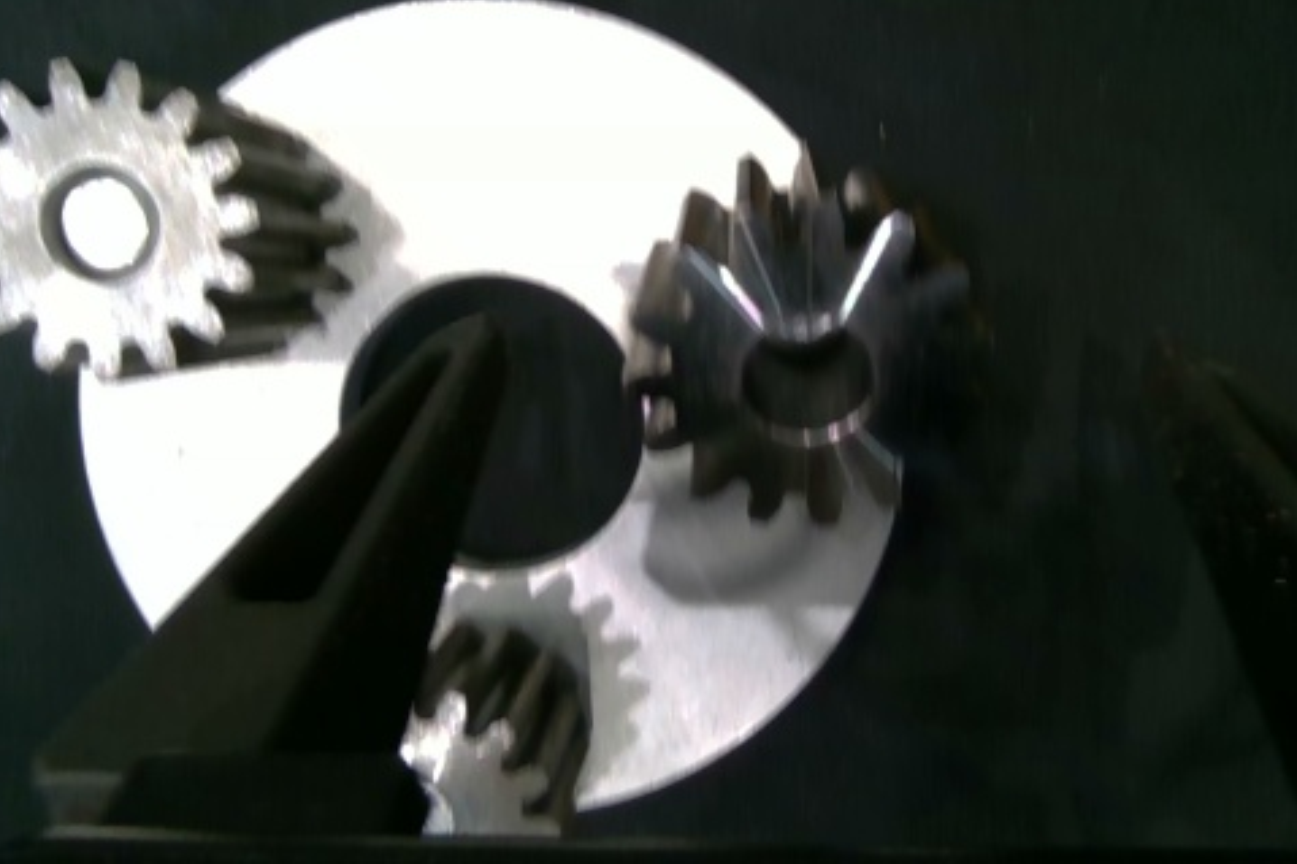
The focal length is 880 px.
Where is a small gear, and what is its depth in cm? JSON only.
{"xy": [182, 182], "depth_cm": 11.4}
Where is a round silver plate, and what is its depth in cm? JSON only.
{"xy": [523, 123], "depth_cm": 14.2}
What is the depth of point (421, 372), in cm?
11.1
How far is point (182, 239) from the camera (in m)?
0.12
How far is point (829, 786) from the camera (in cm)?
16.0
